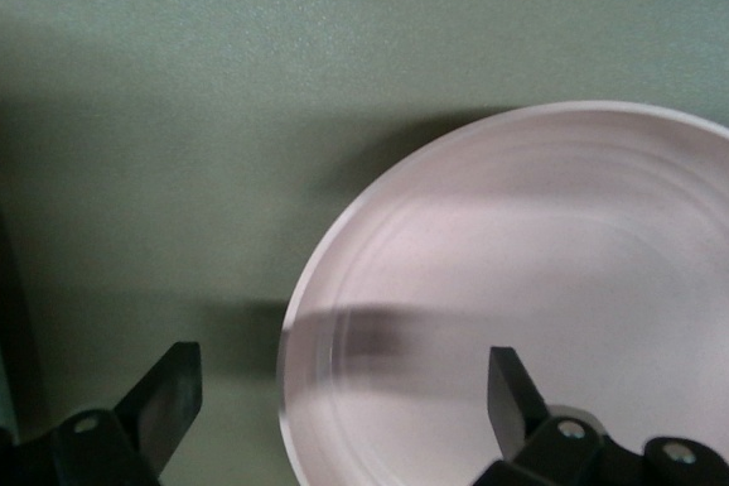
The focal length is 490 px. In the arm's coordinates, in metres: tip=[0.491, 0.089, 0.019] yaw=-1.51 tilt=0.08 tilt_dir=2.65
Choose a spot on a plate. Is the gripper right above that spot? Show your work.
Plate: pixel (594, 236)
Going straight down, the gripper lands at: (352, 340)
Gap right in the picture ≈ 0.090 m
Gap up in the picture ≈ 0.041 m
Picture right, in the arm's axes = (cos(yaw), sin(yaw)) = (cos(-1.51), sin(-1.51)) = (0.061, -0.998)
Picture up, in the arm's axes = (-sin(yaw), cos(yaw)) = (0.998, 0.061)
Move = gap right × picture right + gap up × picture up = 0.090 × (0.061, -0.998) + 0.041 × (0.998, 0.061) = (0.046, -0.087) m
New position = tip + move = (0.491, 0.089) + (0.046, -0.087) = (0.537, 0.002) m
Length of the move = √(0.046² + (-0.087)²) = 0.098 m
Lined up (within 0.02 m)? 0.098 ≥ 0.02, so no
